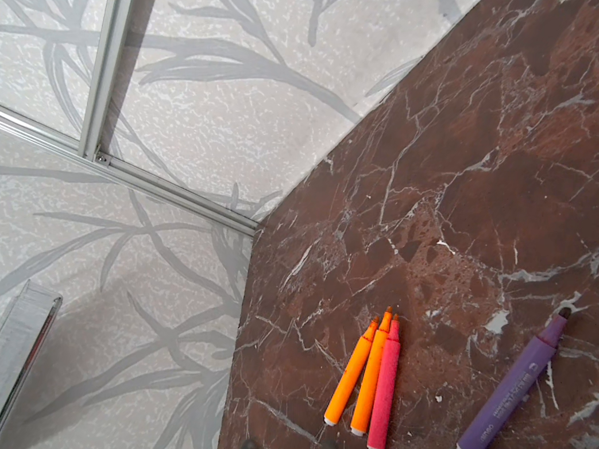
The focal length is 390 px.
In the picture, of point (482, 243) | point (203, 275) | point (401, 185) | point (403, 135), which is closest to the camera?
point (482, 243)

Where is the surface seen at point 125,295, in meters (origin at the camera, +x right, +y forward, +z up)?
(-0.345, 0.747, -0.133)

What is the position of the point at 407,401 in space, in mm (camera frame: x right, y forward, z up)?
(98, 356, -153)

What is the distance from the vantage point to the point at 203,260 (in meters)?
0.870

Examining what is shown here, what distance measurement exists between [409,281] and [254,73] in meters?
0.413

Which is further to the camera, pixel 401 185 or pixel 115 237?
pixel 115 237

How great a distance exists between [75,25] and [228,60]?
0.240 meters

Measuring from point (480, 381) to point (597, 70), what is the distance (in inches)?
9.73

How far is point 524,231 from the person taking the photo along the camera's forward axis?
321 mm

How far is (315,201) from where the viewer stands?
0.680 m

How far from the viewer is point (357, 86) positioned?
642mm

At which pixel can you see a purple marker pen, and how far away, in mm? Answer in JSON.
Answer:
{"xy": [509, 388], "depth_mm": 271}

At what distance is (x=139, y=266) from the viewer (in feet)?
2.584

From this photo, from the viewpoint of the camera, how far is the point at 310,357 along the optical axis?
51.8 cm

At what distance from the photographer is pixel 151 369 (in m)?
0.719

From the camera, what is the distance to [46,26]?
0.603 meters

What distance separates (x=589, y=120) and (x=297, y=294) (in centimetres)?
42.0

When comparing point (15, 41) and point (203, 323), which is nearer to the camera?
point (15, 41)
